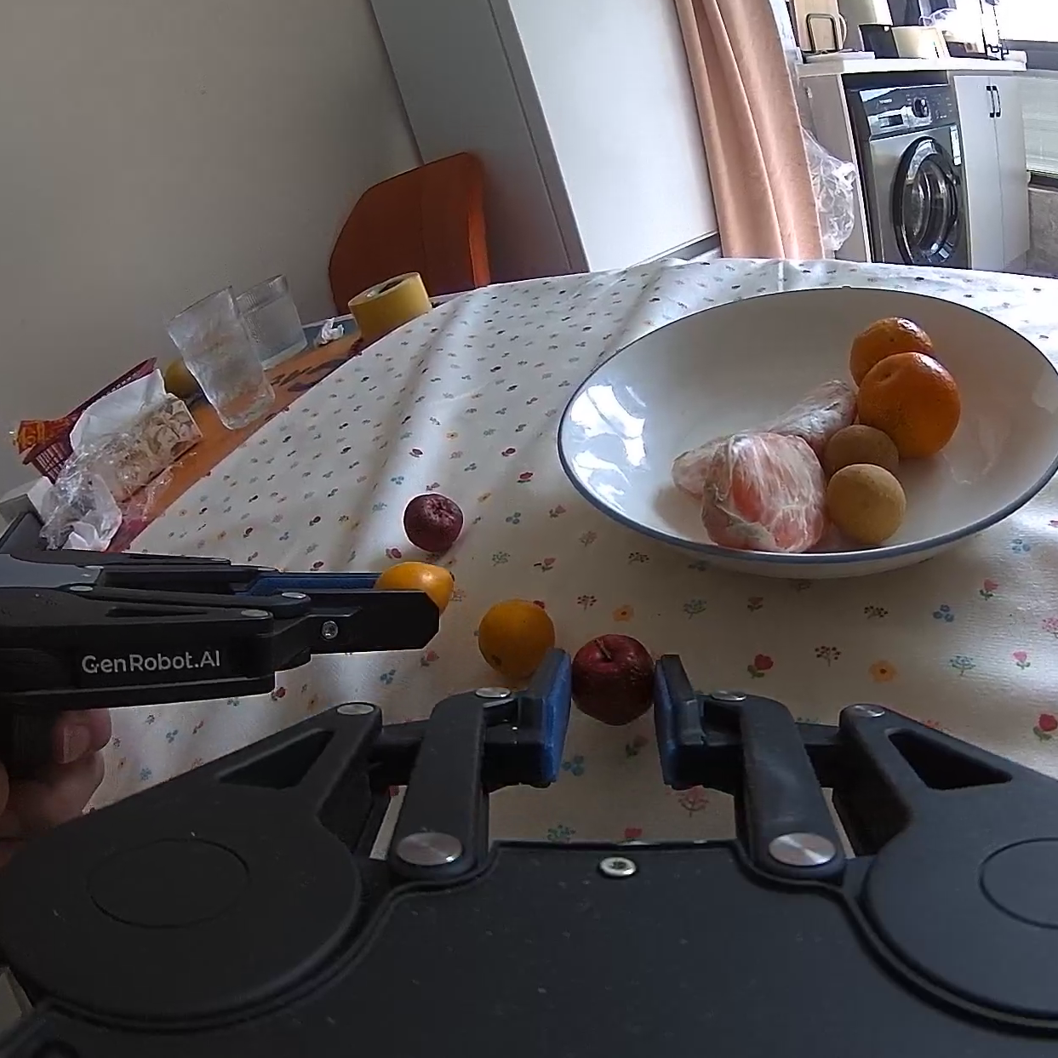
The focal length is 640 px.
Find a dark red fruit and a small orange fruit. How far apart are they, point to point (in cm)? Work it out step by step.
Dark red fruit: at (609, 671), depth ≈ 13.4 cm
Small orange fruit: at (907, 395), depth ≈ 22.1 cm
Offset across the image ≈ 13.7 cm
Depth offset = 22.1 - 13.4 = 8.7 cm
Total distance = sqrt(offset across the image^2 + depth offset^2) = sqrt(13.7^2 + 8.7^2) = 16.2 cm
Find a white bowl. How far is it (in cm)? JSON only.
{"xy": [718, 372], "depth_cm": 31.1}
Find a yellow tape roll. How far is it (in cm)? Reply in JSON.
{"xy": [392, 303], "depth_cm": 57.6}
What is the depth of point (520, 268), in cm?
117.7
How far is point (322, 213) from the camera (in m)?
1.204
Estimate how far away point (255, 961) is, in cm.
3.6
